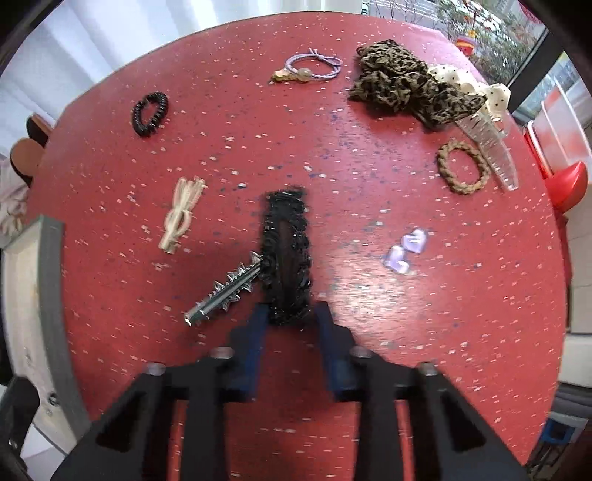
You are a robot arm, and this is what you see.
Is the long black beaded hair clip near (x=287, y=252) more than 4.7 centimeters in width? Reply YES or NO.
NO
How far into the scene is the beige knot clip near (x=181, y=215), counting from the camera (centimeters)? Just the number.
12.3
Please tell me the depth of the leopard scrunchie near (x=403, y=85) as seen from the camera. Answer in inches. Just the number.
4.2
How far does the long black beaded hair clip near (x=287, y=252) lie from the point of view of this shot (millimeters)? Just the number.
112
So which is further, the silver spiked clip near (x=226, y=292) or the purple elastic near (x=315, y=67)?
purple elastic
